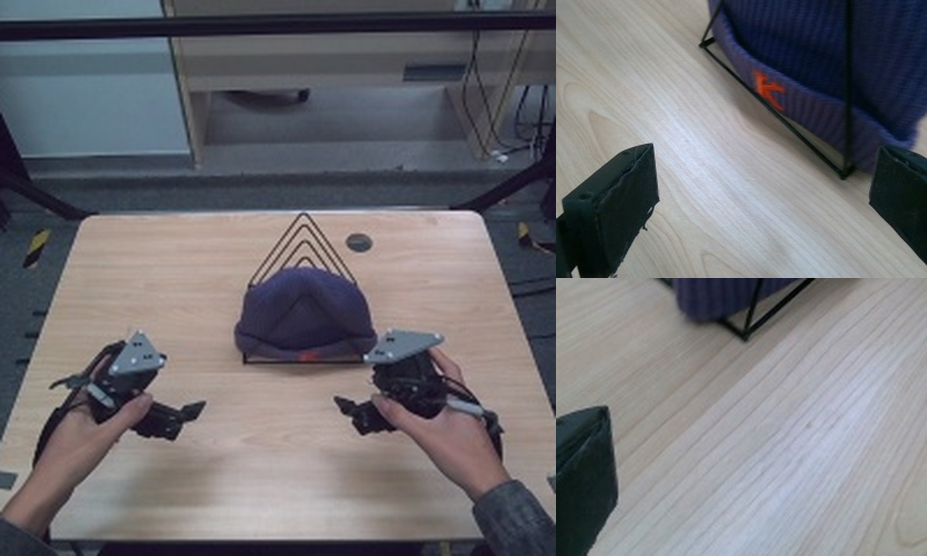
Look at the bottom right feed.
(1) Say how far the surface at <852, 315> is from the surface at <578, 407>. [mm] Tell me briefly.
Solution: About 161 mm apart.
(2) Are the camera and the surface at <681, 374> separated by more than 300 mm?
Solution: no
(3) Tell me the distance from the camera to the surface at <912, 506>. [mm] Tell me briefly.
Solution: 190 mm, roughly.
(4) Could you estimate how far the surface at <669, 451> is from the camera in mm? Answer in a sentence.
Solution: The camera is 209 mm from the surface at <669, 451>.
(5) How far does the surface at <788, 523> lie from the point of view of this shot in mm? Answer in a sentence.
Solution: The camera is 190 mm from the surface at <788, 523>.
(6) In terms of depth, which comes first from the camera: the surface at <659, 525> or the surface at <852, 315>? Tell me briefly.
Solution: The surface at <659, 525>.
